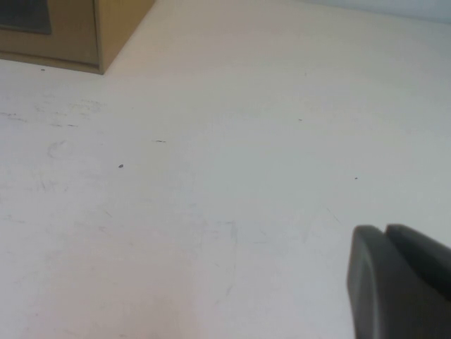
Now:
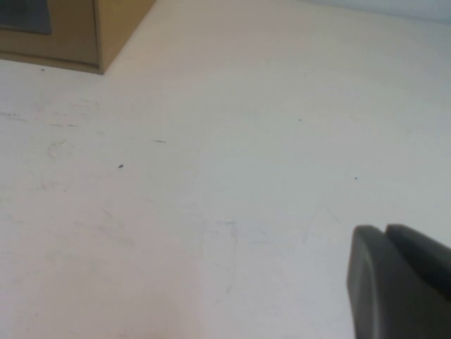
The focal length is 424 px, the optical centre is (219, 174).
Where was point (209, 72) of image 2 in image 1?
[209, 72]
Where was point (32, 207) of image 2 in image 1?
[32, 207]
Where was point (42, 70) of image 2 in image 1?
[42, 70]
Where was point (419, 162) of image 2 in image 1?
[419, 162]
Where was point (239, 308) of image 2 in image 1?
[239, 308]
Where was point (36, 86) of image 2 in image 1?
[37, 86]
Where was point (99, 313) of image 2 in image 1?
[98, 313]
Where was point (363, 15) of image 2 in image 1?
[364, 15]
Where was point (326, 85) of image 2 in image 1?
[326, 85]
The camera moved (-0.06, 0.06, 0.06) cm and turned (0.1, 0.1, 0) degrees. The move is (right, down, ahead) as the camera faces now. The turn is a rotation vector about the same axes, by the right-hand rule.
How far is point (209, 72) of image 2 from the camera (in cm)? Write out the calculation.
Same point in image 1: (209, 72)
Lens distortion: small
With the camera's turn undone = (209, 72) rotated by (-0.1, -0.1, 0) degrees = (208, 73)
Disparity in x = 208 - 209 = -1 px, too small to triangulate
Depth by eye ≈ 46.9 cm
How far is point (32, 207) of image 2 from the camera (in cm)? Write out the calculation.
Same point in image 1: (32, 207)
Lens distortion: small
With the camera's turn undone = (32, 207) rotated by (-0.1, -0.1, 0) degrees = (31, 208)
Disparity in x = 31 - 32 = -1 px, too small to triangulate
Depth by eye ≈ 29.4 cm
